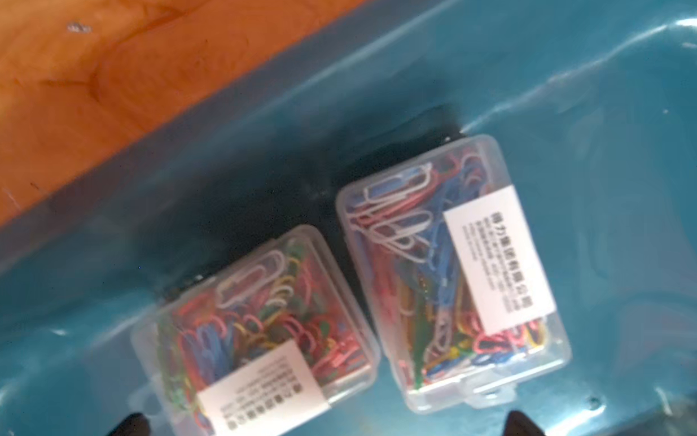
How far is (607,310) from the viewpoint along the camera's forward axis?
0.137 metres

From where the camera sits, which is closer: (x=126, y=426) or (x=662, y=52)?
(x=126, y=426)

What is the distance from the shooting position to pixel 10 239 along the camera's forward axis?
2.79 inches

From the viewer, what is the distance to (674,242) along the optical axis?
13.4cm

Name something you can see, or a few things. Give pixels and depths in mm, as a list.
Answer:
- teal storage box (657, 124): 131 mm

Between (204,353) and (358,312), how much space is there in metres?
0.050

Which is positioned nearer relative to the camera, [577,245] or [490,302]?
[490,302]

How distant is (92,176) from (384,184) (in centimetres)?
7.7

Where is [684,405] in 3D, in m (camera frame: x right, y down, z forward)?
(0.115, 0.061, 0.139)

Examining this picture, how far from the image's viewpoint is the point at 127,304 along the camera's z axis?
0.450ft

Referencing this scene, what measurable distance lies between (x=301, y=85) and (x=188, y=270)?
92 millimetres

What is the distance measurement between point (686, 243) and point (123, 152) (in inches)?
6.69

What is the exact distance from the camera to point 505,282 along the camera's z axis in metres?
0.114

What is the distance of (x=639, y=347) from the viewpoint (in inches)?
5.42

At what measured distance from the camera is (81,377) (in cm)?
14.2

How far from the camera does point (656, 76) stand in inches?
5.10

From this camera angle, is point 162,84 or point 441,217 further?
point 162,84

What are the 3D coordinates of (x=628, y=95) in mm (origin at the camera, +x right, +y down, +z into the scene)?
(91, -38, 130)
